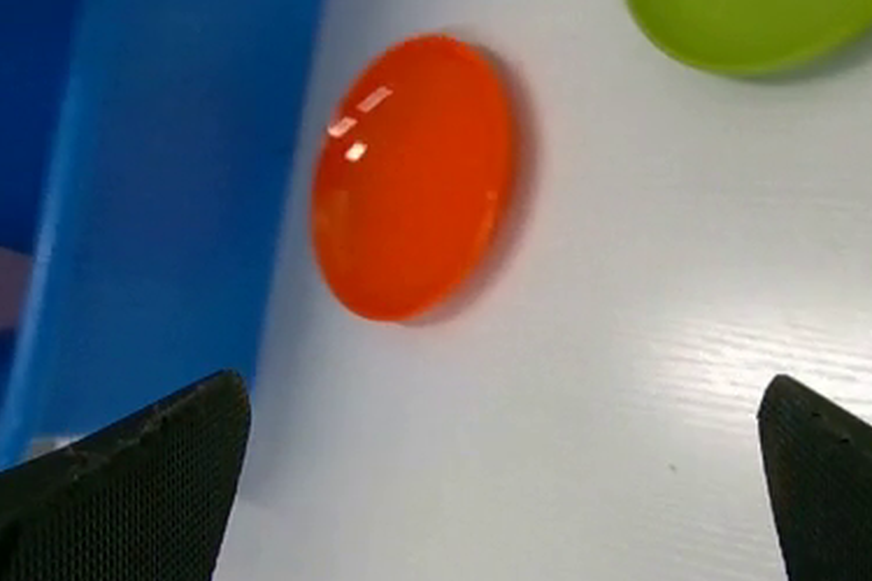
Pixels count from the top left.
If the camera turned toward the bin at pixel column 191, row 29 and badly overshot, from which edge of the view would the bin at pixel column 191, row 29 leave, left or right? Right
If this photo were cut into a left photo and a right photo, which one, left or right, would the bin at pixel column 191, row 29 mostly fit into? Left
